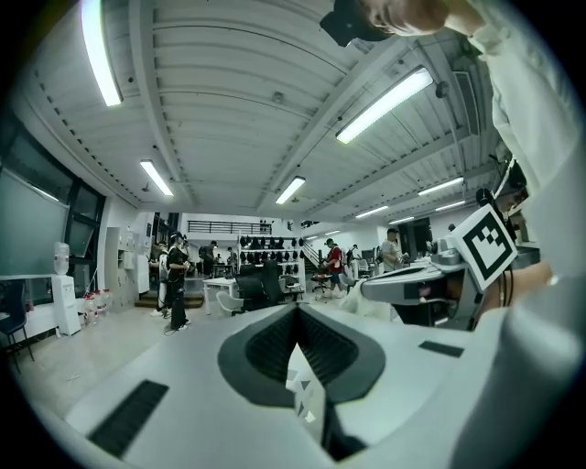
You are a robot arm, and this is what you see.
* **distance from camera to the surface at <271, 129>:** 1.578 m
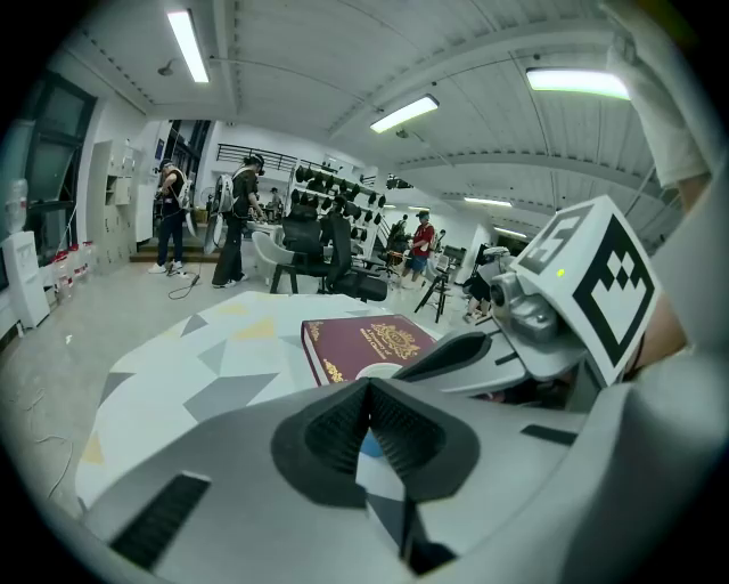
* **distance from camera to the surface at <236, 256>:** 1.842 m
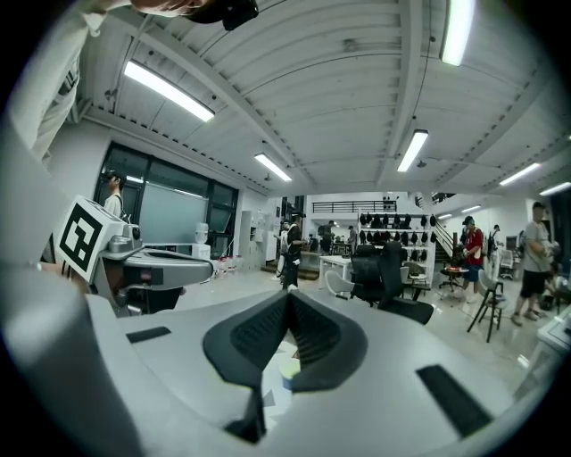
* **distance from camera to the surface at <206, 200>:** 3.222 m
